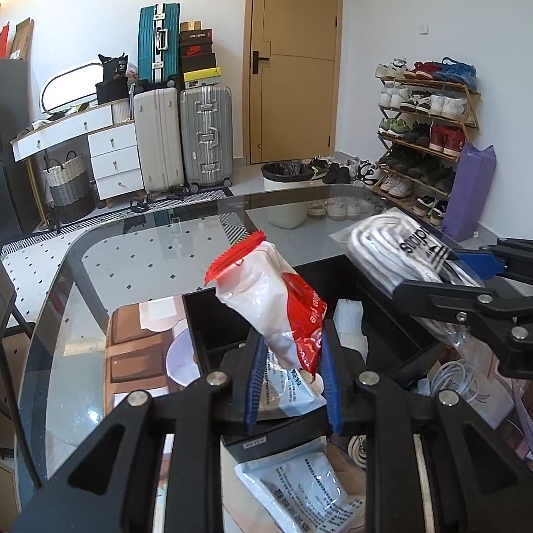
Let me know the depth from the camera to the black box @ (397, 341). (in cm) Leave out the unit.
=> 22.5
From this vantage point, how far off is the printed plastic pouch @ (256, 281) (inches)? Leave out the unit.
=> 4.4
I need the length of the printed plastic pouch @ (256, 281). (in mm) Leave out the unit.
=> 62
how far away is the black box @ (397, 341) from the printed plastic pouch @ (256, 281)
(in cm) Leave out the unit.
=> 17.3
